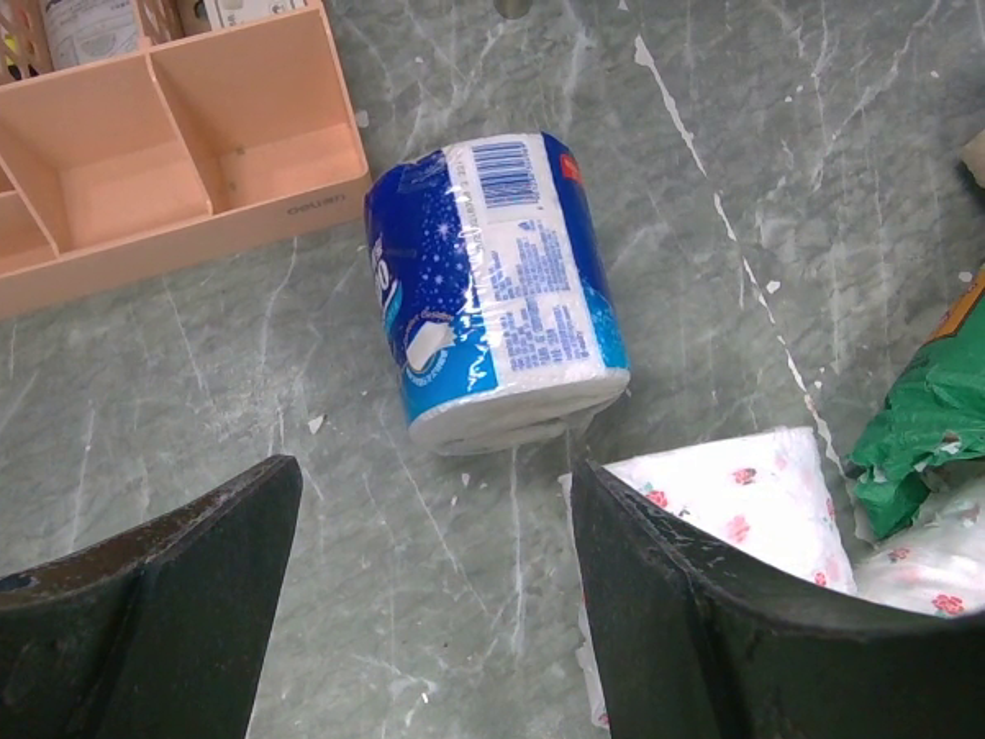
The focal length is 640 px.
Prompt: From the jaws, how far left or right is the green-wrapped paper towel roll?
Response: 0.202 m right.

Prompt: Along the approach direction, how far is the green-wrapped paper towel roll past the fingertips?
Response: 0.090 m.

